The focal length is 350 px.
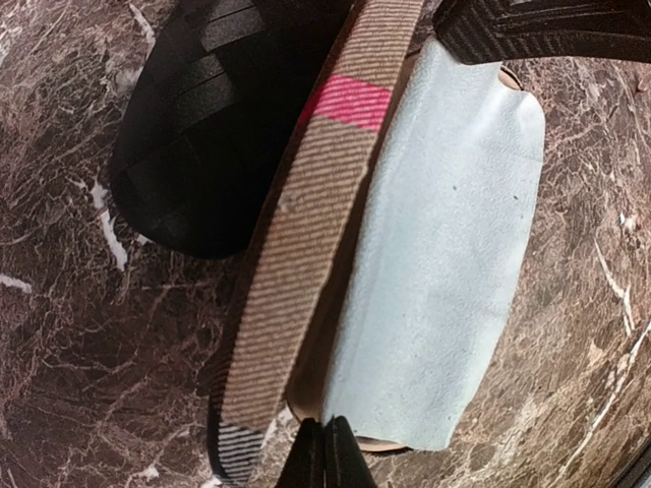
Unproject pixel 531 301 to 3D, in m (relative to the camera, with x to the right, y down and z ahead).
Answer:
(0.100, 0.026, 0.141)

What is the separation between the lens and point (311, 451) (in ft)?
0.235

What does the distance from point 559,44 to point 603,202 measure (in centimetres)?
12.2

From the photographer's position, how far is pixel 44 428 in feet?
0.400

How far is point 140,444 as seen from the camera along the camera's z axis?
126 millimetres

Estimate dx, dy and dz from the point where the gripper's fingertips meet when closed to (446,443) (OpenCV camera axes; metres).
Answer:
(0.045, 0.019, 0.016)

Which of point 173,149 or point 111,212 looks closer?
point 173,149

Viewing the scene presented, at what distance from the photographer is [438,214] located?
11.1cm

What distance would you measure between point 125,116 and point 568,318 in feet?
0.687

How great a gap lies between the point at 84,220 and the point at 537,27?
17.6 centimetres

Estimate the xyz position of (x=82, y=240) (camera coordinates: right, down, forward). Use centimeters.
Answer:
(-9.9, -0.2, 12.6)

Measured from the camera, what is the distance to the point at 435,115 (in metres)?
0.102

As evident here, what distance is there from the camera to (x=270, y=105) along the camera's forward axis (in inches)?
3.86

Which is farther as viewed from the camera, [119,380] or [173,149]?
[119,380]

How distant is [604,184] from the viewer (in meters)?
0.146

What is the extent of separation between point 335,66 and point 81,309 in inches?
5.42

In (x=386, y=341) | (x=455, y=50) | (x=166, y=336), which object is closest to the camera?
(x=455, y=50)

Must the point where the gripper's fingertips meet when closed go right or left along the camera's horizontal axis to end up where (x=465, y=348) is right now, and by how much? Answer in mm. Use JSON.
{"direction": "right", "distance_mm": 49}

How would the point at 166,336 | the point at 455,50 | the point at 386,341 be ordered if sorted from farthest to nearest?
the point at 166,336 → the point at 386,341 → the point at 455,50

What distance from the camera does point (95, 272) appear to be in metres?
0.126

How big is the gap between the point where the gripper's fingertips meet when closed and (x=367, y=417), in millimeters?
21

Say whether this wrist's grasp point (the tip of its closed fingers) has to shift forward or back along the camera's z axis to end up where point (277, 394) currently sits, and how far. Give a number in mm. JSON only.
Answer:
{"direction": "back", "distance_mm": 35}

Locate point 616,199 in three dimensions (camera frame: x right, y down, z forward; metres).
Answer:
(0.171, -0.026, 0.147)

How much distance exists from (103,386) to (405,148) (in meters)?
0.154

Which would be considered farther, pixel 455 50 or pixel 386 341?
pixel 386 341

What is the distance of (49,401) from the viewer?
123 mm

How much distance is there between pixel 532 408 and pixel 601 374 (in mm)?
56
